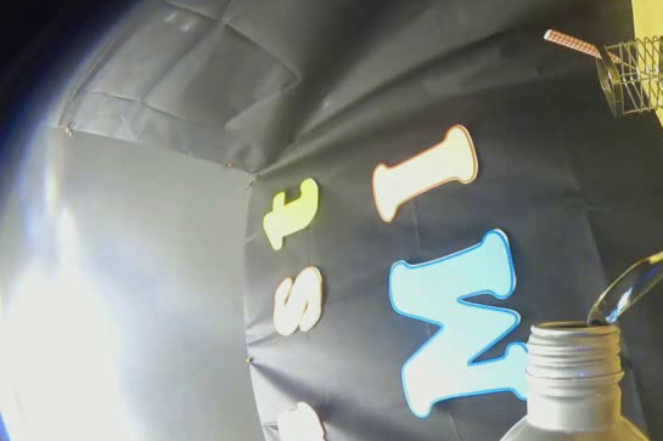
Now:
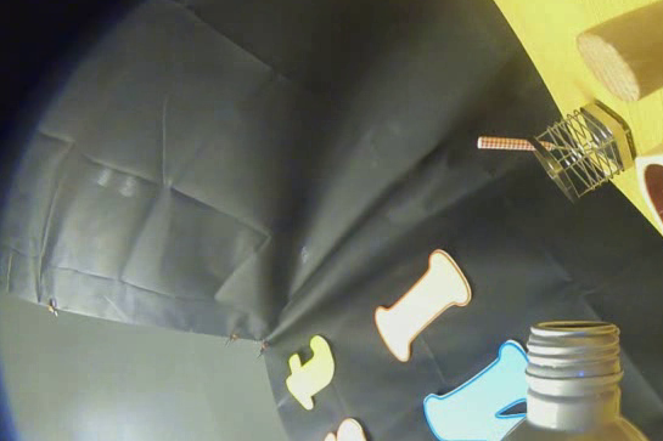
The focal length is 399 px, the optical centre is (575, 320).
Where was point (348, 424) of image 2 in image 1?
[309, 272]
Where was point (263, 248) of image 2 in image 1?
[290, 87]
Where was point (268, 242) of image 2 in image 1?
[297, 82]
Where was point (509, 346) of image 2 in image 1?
[495, 235]
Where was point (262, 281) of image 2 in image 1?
[276, 117]
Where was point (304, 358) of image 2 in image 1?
[289, 198]
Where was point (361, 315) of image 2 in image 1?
[361, 168]
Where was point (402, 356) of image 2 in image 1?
[386, 216]
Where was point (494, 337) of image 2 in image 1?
[484, 221]
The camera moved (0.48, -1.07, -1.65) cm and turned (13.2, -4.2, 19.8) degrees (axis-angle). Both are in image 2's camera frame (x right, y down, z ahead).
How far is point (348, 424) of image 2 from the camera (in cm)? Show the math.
Same point in image 1: (309, 272)
Lens distortion: too large to triangulate
Depth ≈ 87.5 cm
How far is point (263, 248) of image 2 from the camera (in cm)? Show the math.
Same point in image 1: (290, 87)
Lens distortion: too large to triangulate
Depth ≈ 79.6 cm
